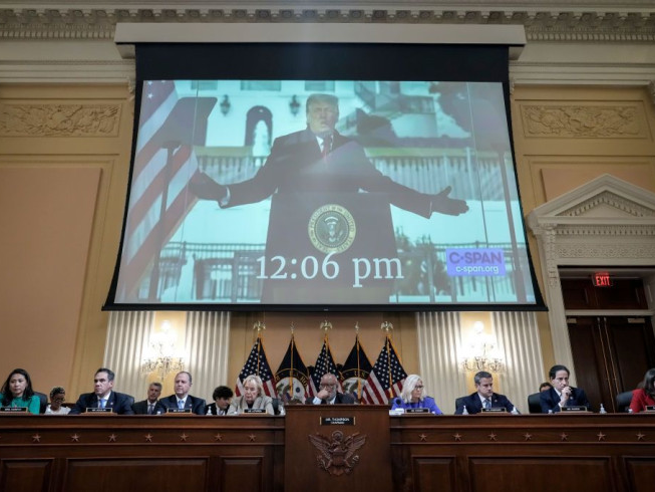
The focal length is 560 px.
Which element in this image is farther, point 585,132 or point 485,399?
point 585,132

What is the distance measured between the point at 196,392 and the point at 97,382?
74.3 inches

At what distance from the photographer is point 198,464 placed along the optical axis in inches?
145

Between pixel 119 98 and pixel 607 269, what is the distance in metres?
7.10

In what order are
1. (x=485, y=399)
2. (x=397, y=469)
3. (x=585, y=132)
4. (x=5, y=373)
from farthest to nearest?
(x=585, y=132), (x=5, y=373), (x=485, y=399), (x=397, y=469)

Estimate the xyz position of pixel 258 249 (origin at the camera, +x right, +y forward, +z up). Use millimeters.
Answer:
(-844, 6848, -43)

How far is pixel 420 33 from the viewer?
7.95 m

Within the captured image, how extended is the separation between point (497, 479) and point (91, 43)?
7845mm

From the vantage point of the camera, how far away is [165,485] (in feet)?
11.9

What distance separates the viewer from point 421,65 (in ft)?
26.0

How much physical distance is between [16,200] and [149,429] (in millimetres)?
5040

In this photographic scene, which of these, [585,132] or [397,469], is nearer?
[397,469]

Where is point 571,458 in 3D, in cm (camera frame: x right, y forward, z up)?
(161, 370, -140)

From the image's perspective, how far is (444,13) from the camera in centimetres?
811

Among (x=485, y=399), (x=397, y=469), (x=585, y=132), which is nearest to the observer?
(x=397, y=469)

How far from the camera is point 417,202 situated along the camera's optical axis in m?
7.12

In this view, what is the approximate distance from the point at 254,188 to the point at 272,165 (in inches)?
15.8

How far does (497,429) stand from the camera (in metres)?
3.79

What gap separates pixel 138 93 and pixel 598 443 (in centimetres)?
680

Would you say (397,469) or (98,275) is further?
(98,275)

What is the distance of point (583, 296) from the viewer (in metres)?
7.51

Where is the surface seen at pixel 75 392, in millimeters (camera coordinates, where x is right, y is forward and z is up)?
(-2940, 6568, -1704)

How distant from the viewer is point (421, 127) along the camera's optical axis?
7580 millimetres
